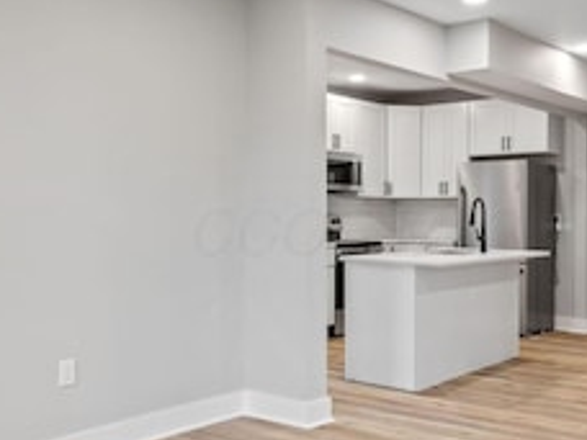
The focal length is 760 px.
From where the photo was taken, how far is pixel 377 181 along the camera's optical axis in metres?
8.04

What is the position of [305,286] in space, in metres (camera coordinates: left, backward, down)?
(-0.08, -4.37, 0.39)

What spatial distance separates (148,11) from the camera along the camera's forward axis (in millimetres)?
4162

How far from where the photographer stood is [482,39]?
536cm

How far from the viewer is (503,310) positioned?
6.00 metres

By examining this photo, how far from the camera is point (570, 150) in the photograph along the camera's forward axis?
768 centimetres

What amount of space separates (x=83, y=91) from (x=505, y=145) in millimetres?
4812

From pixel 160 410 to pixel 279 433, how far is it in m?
0.66

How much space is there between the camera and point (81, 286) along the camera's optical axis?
12.6ft

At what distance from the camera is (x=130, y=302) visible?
4060 mm

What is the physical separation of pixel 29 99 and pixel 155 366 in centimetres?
154

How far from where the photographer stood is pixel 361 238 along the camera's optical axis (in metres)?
8.29

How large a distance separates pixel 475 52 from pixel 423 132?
2647mm

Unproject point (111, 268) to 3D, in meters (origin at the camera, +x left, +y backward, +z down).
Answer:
(0.91, -3.98, 0.25)

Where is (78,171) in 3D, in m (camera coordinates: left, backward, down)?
(1.04, -3.84, -0.24)

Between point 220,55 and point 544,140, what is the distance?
3.97m

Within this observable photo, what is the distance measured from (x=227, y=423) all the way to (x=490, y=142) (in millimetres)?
4420

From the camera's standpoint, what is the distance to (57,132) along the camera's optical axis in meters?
3.75
